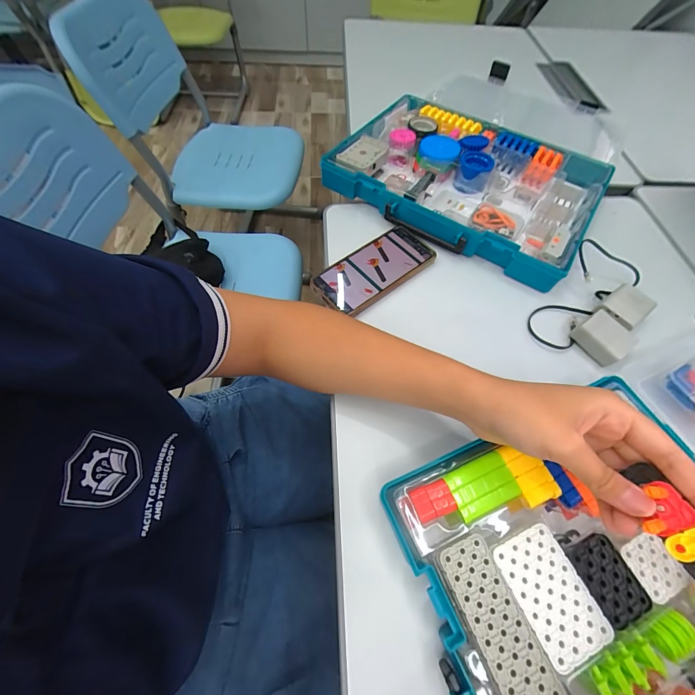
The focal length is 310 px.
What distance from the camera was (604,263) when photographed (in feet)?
1.249

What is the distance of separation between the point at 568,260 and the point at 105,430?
1.573 ft

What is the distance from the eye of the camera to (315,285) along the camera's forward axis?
389 millimetres

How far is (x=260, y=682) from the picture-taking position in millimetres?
319

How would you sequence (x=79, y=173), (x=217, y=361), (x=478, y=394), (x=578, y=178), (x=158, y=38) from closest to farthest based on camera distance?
(x=478, y=394) → (x=217, y=361) → (x=578, y=178) → (x=79, y=173) → (x=158, y=38)

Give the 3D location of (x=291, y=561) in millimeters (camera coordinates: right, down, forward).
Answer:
(-70, 265, 388)

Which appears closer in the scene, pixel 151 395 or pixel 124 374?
pixel 124 374

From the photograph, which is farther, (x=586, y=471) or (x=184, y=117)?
(x=184, y=117)

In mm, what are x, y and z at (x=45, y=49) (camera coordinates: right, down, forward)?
(-1179, -1164, 1223)

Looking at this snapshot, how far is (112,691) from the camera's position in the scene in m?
0.196

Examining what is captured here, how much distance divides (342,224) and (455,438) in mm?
355

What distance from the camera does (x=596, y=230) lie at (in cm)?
41.5

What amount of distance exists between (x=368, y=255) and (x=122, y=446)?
327 mm

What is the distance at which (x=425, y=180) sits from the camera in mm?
428

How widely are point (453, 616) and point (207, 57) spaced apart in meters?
2.470

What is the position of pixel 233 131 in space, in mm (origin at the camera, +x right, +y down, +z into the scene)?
(-349, -664, 960)

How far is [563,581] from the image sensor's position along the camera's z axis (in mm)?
226

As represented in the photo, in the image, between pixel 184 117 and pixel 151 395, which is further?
pixel 184 117

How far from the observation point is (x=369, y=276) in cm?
39.8

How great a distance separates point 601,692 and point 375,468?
20.0 cm

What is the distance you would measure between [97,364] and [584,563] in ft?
1.161

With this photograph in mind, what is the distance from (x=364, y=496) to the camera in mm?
291

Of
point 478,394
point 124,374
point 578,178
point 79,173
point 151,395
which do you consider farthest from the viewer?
point 79,173
